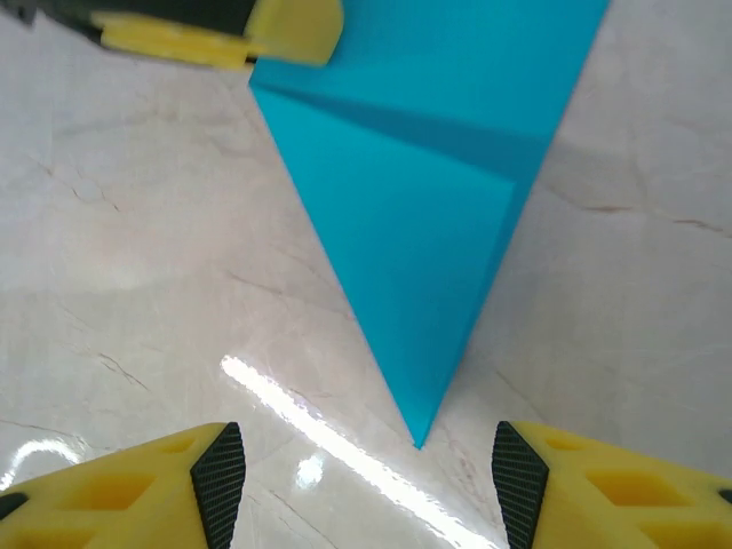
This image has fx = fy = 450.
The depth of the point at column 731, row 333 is 4.8 inches.
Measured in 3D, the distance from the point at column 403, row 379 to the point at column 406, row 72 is 4.0 inches.
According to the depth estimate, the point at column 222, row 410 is 7.0 inches from the camera.
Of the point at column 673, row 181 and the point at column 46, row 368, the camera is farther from the point at column 46, row 368.
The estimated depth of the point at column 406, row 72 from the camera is 5.7 inches.
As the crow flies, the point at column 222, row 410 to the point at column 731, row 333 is 6.7 inches.
